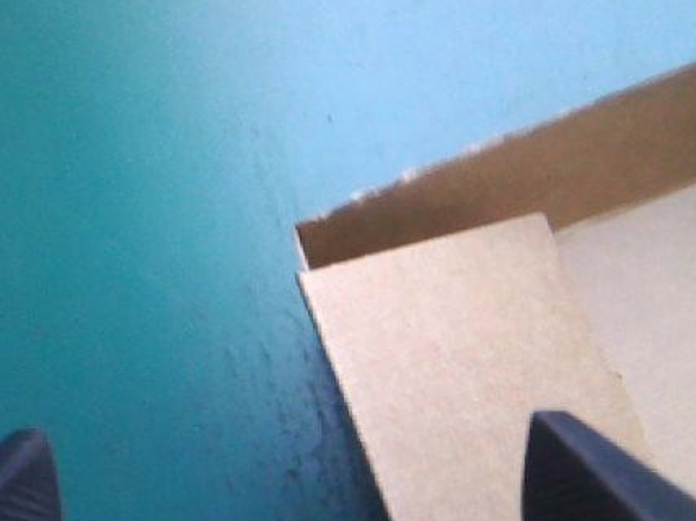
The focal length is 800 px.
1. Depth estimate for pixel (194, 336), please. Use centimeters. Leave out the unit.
35.4
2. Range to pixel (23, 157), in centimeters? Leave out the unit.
37.5
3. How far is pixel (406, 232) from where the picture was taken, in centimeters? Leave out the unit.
28.9
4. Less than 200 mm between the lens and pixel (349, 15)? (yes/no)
no
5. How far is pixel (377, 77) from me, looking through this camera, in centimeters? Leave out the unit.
37.4
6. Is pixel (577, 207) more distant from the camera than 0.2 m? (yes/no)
yes
